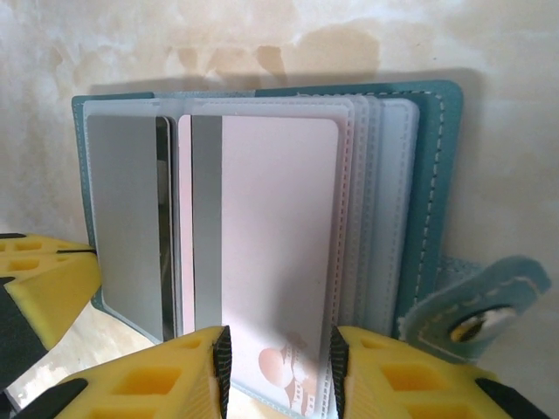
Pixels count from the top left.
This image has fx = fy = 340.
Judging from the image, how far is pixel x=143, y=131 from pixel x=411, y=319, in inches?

Approximately 4.1 in.

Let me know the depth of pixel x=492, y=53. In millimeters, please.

Approximately 75 mm.

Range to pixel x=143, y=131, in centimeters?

Approximately 12.0 cm.

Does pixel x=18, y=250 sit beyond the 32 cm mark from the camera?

No.

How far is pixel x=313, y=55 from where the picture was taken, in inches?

Approximately 3.9 in.

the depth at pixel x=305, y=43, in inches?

Approximately 3.9 in.

